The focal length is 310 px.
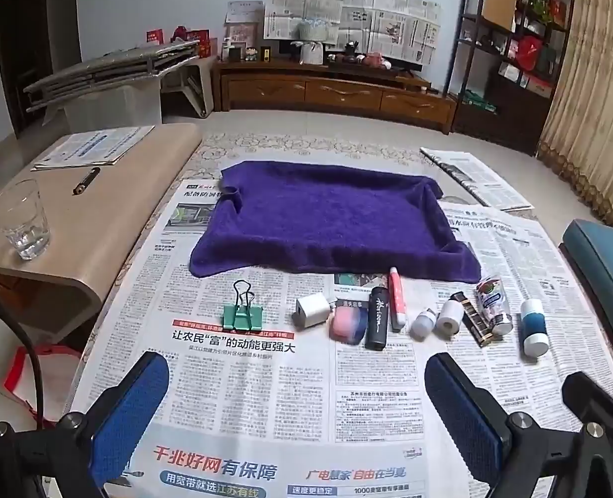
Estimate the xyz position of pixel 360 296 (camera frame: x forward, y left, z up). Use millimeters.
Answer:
(360, -64, -56)

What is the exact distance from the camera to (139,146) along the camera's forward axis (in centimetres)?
54.1

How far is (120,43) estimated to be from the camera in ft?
6.154

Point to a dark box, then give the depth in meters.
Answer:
(472, 322), 0.331 meters

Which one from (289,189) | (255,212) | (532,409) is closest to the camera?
(532,409)

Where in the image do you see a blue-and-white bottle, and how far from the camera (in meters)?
(534, 327), 0.303 meters

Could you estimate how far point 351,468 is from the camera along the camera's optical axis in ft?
0.703

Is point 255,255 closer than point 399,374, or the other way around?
point 399,374

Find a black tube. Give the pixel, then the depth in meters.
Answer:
(377, 320), 0.323 meters

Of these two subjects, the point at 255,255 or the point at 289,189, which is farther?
the point at 289,189

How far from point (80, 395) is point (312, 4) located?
7.942 feet

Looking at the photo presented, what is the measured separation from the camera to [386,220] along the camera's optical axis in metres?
0.471

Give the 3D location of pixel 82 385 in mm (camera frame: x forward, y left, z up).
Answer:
(235, 236, -140)

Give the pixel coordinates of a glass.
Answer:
(21,225)

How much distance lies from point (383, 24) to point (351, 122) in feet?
2.736

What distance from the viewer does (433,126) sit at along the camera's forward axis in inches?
85.60

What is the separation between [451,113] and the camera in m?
2.064

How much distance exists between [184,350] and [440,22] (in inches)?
103.66

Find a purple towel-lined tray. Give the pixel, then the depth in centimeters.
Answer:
(332, 220), 45.7 centimeters

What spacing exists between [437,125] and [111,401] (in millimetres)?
2592

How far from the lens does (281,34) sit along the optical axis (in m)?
1.821

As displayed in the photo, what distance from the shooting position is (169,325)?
0.306 meters

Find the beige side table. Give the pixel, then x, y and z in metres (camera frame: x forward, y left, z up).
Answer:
[103, 220], at (0.367, 0.287, 0.044)
